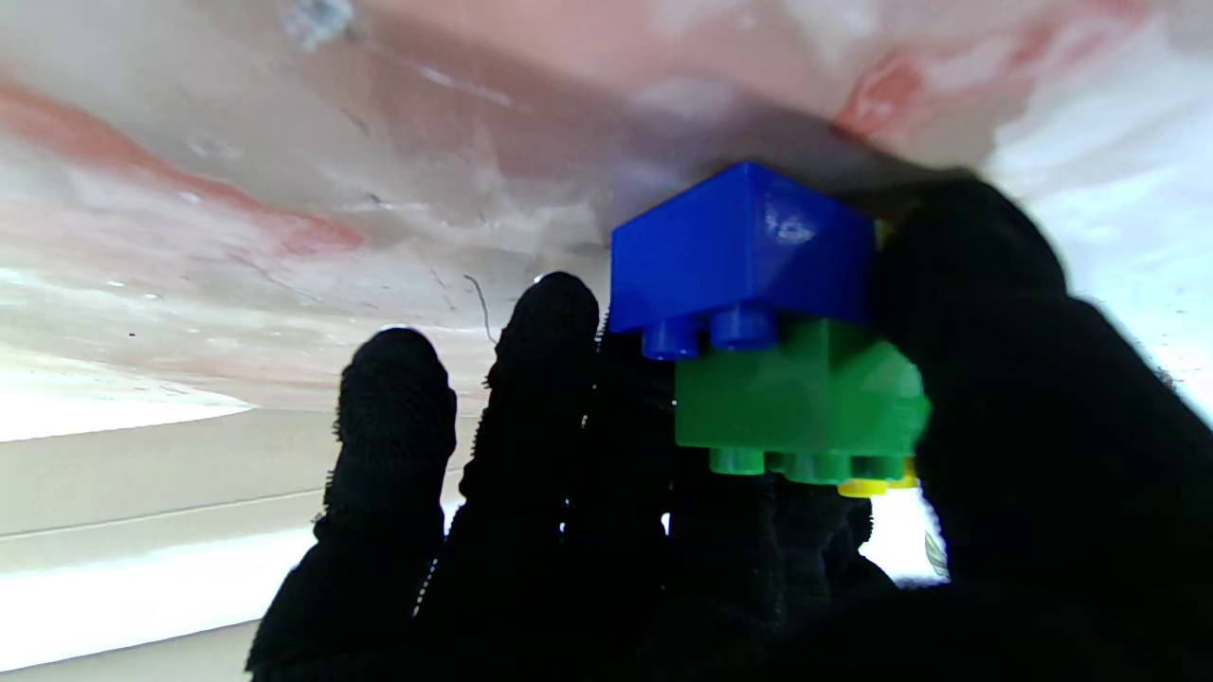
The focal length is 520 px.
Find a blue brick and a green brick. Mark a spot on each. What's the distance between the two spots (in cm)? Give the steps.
Blue brick: at (747, 254), depth ≈ 6.7 cm
Green brick: at (815, 401), depth ≈ 7.2 cm
Difference across the image ≈ 2.2 cm
Depth difference = 7.2 - 6.7 = 0.5 cm
Straight-line distance = sqrt(difference across the image^2 + depth difference^2) = sqrt(2.2^2 + 0.5^2) = 2.3 cm
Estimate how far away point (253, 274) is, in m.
0.119
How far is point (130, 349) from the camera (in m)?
0.197
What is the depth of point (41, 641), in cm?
30.0
